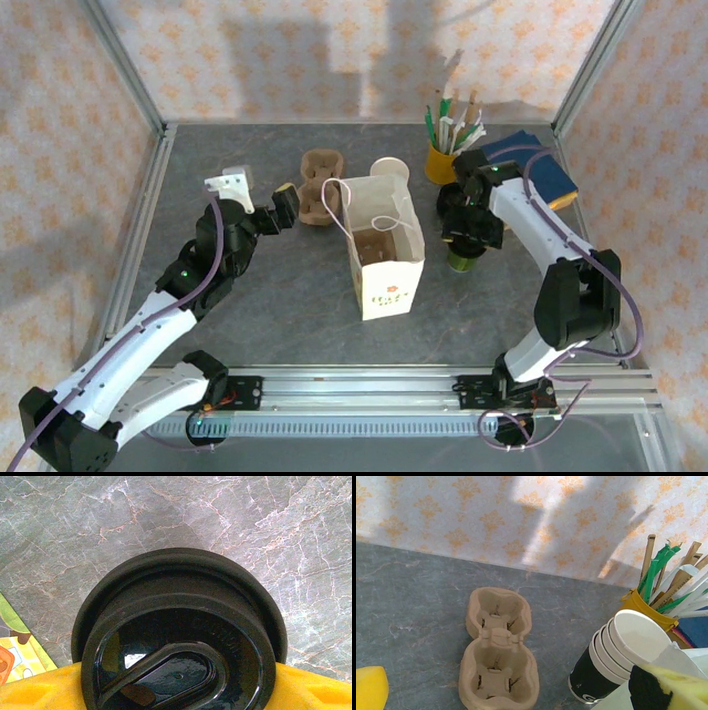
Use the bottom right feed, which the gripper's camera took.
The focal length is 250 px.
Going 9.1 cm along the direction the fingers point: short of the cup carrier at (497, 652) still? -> Yes
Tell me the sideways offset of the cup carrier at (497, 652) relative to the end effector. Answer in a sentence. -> The left-right offset of the cup carrier at (497, 652) with respect to the end effector is 1.4 cm left.
